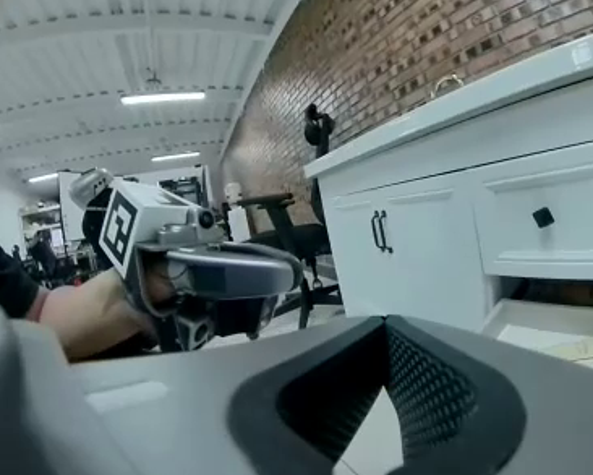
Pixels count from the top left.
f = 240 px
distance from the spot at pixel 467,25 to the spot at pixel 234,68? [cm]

354.9 cm

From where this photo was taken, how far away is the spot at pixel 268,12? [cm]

215.7 cm

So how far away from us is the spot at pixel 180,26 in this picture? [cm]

217.3 cm

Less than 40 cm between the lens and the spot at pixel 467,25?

No

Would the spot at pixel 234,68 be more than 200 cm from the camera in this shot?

Yes

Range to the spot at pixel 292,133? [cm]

220.5 cm

